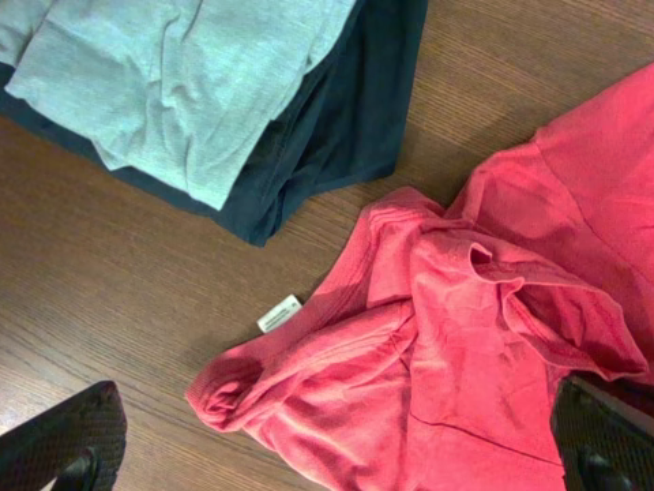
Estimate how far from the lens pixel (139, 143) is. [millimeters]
252 millimeters

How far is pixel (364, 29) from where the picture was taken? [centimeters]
28.4 centimeters

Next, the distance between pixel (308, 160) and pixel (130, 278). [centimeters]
15.7 centimeters

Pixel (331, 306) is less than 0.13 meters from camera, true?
Nope

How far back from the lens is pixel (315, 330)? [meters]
0.302 meters

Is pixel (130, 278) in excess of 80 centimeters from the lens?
Nope

